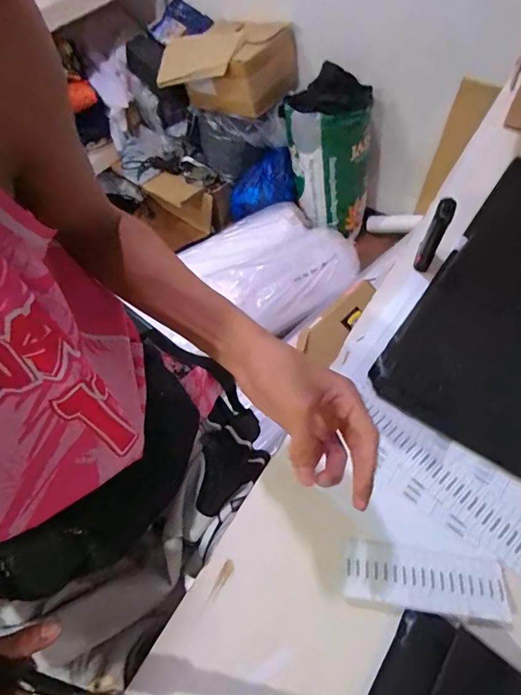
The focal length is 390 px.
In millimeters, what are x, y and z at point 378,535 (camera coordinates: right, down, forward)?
(109, 174, 357)

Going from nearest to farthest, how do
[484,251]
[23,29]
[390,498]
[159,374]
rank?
[23,29], [390,498], [159,374], [484,251]

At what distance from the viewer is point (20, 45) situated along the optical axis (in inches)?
8.41

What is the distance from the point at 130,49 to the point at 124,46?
38 millimetres

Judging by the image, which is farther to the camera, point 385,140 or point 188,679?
point 385,140

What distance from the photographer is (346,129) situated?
1.271m

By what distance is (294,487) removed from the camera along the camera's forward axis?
0.395m

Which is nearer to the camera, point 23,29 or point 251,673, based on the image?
point 23,29

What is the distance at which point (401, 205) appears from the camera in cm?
156.6

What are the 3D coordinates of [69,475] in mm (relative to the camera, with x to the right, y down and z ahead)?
(-149, 100, 303)

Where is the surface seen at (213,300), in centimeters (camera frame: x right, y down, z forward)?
(-4.1, -4.1, 33.9)

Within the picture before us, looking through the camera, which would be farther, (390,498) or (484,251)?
(484,251)

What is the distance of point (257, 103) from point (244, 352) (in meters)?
1.298

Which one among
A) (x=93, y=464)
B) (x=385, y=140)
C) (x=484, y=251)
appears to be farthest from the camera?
(x=385, y=140)

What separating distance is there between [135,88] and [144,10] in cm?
29.7

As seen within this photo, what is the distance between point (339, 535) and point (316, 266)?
3.658 ft

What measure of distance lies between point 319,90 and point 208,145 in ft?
1.535

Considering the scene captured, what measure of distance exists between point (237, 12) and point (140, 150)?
2.049 feet

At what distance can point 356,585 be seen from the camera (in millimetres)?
331

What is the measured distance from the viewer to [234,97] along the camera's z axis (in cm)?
135.2

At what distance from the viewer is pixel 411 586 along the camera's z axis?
327mm

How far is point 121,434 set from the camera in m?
0.304

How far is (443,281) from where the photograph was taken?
555 mm
